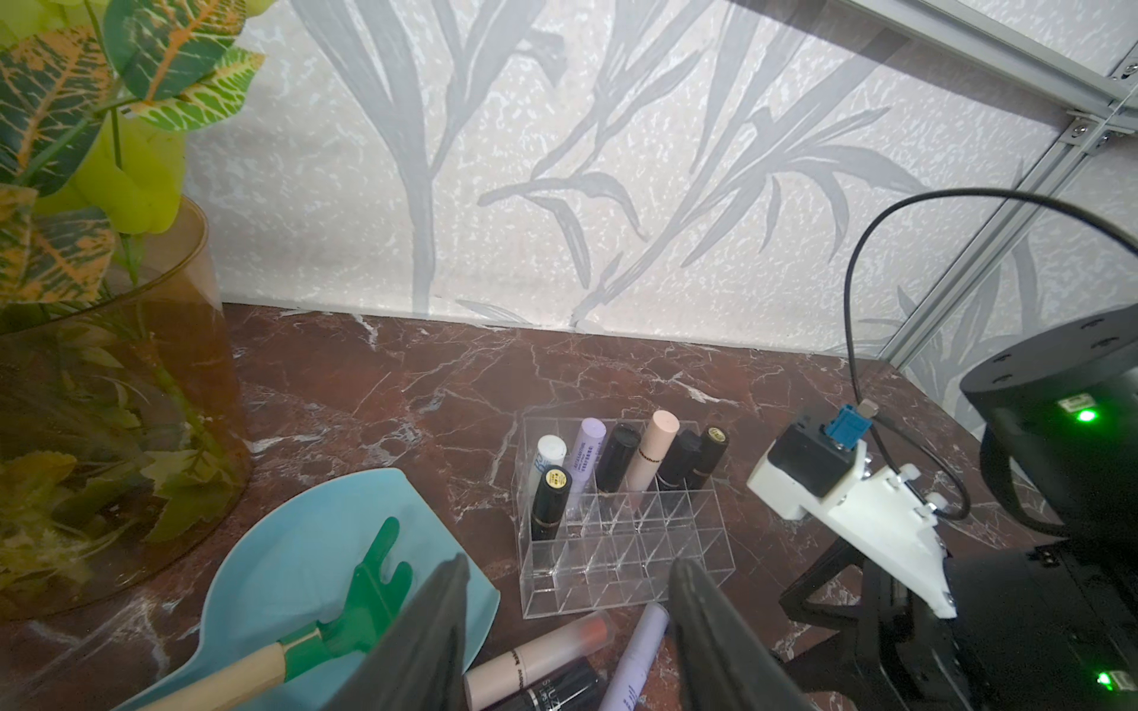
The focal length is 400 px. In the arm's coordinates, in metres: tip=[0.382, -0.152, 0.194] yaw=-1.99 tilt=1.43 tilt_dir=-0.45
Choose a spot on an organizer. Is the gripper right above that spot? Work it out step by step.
Organizer: at (575, 573)
Spot straight below the gripper: below the image
Error right in the image ≈ 0.052 m
Error up in the image ≈ 0.100 m
Image right, in the arm's axes = (cos(yaw), sin(yaw)) = (cos(-1.99), sin(-1.99)) = (-0.407, -0.913)
Image up, in the arm's axes = (-sin(yaw), cos(yaw)) = (0.913, -0.407)
Move = error right × image right + error up × image up = 0.052 × (-0.407, -0.913) + 0.100 × (0.913, -0.407) = (0.070, -0.088) m
Target = tip + move = (0.382, -0.152) + (0.070, -0.088) = (0.452, -0.240) m
Distance to move = √(0.070² + (-0.088)²) = 0.112 m
Lined up (within 0.02 m)? 0.112 ≥ 0.02, so no
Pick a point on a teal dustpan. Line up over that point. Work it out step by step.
Teal dustpan: at (282, 579)
Spot straight below the gripper: below the image
Error right in the image ≈ -0.130 m
Error up in the image ≈ 0.075 m
Image right, in the arm's axes = (cos(yaw), sin(yaw)) = (cos(-1.99), sin(-1.99)) = (-0.407, -0.913)
Image up, in the arm's axes = (-sin(yaw), cos(yaw)) = (0.913, -0.407)
Move = error right × image right + error up × image up = -0.130 × (-0.407, -0.913) + 0.075 × (0.913, -0.407) = (0.121, 0.088) m
Target = tip + move = (0.382, -0.152) + (0.121, 0.088) = (0.503, -0.064) m
Distance to move = √(0.121² + 0.088²) = 0.150 m
Already lined up (within 0.02 m)? 0.150 ≥ 0.02, so no
